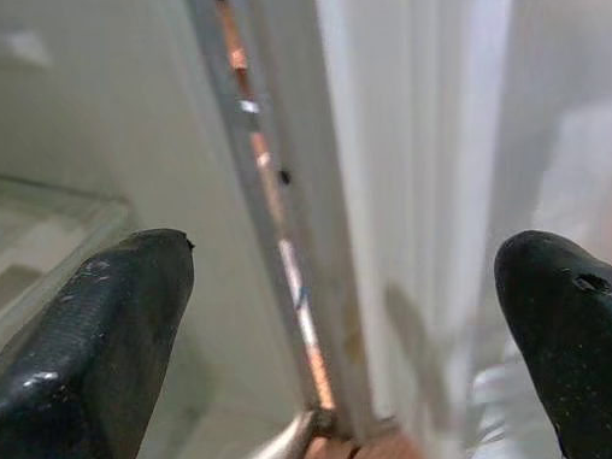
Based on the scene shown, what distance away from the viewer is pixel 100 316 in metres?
0.065

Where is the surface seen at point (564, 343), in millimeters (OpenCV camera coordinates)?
(41, 18, 77)

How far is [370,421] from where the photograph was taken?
38.5cm

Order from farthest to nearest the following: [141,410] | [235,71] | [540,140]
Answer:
[540,140], [235,71], [141,410]

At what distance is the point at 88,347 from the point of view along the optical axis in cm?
6.1

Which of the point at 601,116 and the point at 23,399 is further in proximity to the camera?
the point at 601,116

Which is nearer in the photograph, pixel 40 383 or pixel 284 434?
pixel 40 383

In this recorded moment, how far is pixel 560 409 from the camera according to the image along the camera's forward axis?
0.079m

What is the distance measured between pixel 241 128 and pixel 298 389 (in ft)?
0.739

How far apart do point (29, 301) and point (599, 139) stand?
0.311m

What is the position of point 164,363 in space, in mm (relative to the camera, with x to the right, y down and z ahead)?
(-25, 24, 87)

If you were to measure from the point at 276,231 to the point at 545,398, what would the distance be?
18.1 centimetres

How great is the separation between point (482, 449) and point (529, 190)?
0.502ft

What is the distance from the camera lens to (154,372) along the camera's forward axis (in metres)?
0.080

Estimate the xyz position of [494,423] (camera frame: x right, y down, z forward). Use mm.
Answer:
(103, 107, 268)

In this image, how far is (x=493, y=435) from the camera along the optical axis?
0.918ft

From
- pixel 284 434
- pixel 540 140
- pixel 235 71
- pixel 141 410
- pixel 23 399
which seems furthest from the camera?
pixel 284 434

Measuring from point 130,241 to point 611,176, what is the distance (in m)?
0.272

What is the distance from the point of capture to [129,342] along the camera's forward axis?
70 millimetres

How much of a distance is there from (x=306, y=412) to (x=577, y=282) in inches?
13.78

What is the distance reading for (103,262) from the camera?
0.077m

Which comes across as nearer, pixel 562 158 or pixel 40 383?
pixel 40 383

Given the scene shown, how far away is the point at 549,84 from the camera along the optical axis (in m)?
0.219
